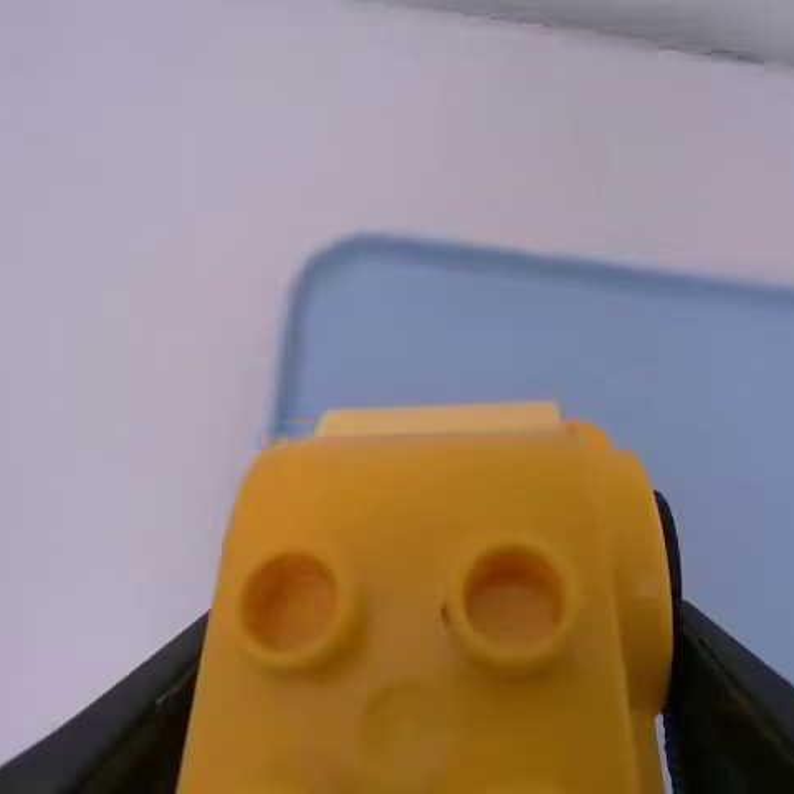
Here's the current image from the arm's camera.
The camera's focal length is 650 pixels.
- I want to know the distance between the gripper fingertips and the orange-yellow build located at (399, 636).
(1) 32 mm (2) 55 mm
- 1
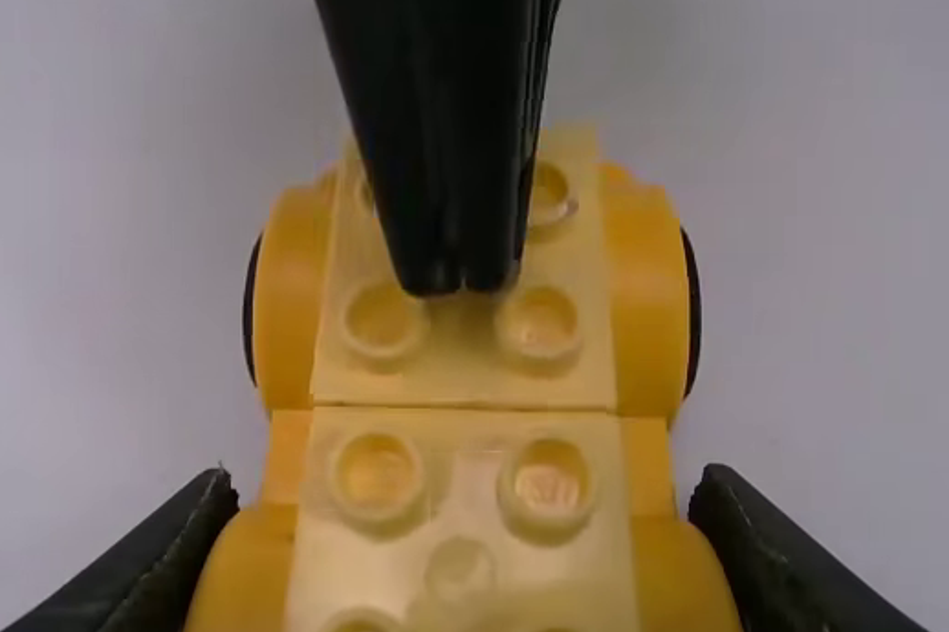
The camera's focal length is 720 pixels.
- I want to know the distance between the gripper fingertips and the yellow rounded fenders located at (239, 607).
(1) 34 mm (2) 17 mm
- 1
